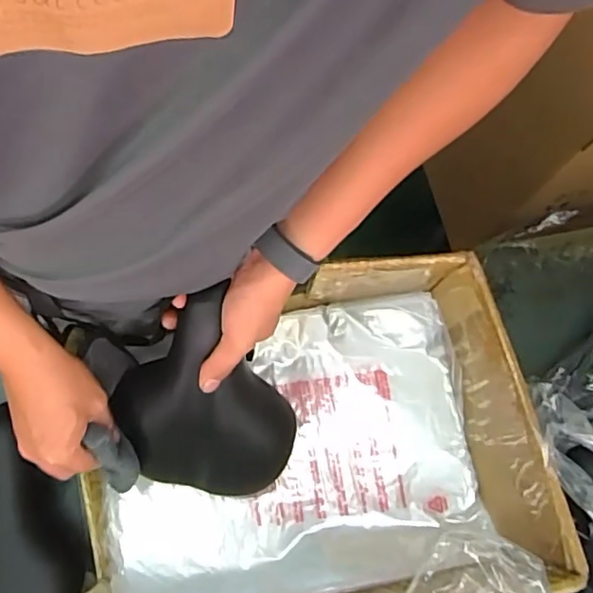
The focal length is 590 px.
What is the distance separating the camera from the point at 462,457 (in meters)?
0.650

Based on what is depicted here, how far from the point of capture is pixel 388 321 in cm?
67.6

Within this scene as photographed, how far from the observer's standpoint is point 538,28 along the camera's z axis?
38.0 cm

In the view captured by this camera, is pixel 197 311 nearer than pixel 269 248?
No

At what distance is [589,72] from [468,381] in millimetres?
424

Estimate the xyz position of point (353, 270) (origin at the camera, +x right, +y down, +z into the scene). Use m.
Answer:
(0.050, -0.022, 0.553)

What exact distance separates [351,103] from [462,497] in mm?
492

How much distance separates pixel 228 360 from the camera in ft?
1.603

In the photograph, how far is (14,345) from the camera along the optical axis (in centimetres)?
44.1

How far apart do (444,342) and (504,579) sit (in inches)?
10.50

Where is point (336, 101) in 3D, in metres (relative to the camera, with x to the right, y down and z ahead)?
(0.017, -0.087, 0.281)

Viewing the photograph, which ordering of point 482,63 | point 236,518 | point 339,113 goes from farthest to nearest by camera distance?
point 236,518
point 482,63
point 339,113

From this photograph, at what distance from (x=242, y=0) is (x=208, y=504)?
0.538m

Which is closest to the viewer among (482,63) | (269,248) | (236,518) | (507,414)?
(482,63)

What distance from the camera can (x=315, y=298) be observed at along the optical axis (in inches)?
26.84

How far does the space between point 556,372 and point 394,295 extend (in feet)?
0.632

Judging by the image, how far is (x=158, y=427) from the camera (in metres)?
0.556

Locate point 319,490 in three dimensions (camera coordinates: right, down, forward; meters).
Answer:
(0.024, 0.215, 0.639)

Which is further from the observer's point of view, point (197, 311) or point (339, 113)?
point (197, 311)

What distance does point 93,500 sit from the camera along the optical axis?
59.0 centimetres

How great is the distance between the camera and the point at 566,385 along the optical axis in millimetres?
626

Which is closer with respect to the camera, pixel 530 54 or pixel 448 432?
pixel 530 54

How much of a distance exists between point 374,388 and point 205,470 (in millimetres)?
217
